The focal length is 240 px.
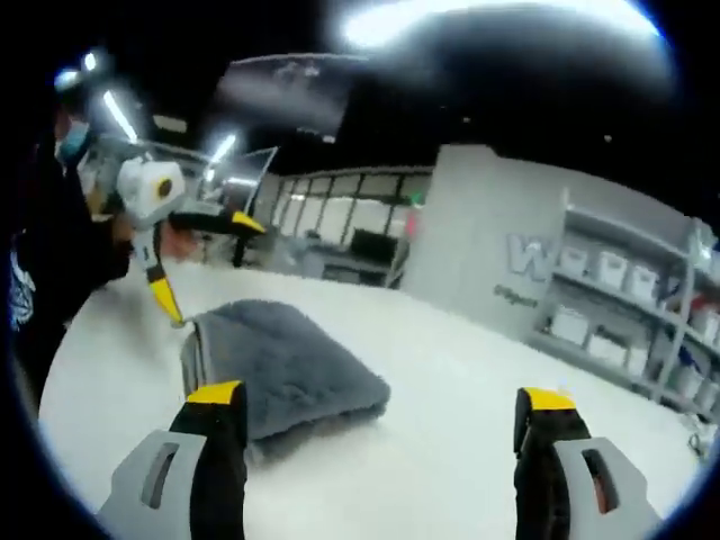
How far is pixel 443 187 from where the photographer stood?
2.785m

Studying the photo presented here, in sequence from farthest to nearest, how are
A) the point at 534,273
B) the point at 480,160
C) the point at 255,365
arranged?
the point at 480,160, the point at 534,273, the point at 255,365

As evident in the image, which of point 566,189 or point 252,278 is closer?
point 252,278

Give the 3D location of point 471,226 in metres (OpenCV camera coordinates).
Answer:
(1.132, -0.641, 2.603)

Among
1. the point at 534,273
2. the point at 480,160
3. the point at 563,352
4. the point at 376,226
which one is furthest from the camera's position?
the point at 376,226

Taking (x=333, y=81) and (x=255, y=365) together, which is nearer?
(x=255, y=365)

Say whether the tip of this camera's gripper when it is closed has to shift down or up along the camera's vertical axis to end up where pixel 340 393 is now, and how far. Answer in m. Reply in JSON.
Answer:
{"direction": "down", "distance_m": 0.032}

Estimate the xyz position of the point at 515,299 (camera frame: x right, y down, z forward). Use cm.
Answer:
(153.2, 20.5, 229.0)

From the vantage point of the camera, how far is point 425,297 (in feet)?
9.389

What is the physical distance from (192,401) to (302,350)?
14.7 centimetres

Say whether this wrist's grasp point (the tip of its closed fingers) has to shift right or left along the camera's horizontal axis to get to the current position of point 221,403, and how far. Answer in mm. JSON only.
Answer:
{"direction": "left", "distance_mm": 71}

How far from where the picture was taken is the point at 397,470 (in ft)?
0.508

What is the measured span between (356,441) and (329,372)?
0.237 feet

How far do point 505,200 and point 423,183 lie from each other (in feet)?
5.402

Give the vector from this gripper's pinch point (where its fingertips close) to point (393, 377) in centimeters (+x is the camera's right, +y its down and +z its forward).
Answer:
(1.4, 8.5, 20.1)

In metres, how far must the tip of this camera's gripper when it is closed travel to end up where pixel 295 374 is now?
0.088

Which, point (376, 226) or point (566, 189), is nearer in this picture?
point (566, 189)

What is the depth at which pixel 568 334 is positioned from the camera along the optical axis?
5.244 ft

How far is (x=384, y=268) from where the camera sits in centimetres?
293.0

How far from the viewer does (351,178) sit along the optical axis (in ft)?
15.513

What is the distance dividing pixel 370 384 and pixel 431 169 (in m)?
3.988

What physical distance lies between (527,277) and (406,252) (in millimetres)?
1479

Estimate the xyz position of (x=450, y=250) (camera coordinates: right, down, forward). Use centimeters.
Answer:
(88.9, -36.6, 273.0)

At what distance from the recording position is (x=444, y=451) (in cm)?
18.9

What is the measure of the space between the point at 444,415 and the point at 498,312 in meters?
2.497

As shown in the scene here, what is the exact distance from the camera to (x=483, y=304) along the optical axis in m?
2.511

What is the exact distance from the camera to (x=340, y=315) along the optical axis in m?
0.541
